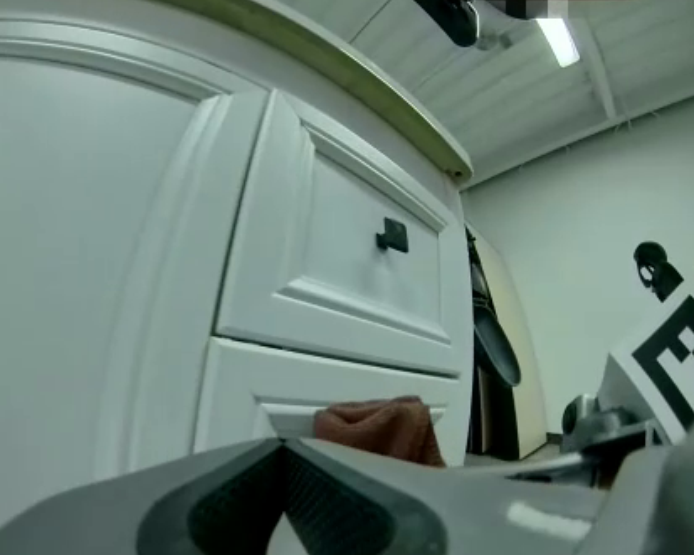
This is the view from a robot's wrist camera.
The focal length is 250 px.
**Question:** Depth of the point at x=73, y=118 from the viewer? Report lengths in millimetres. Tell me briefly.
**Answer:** The depth at the point at x=73, y=118 is 93 millimetres.

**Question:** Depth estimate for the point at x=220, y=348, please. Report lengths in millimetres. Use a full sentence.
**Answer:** The distance from the camera to the point at x=220, y=348 is 121 millimetres.

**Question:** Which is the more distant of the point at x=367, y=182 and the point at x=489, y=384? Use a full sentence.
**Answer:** In terms of distance to the camera, between the point at x=367, y=182 and the point at x=489, y=384 the larger belongs to the point at x=489, y=384.

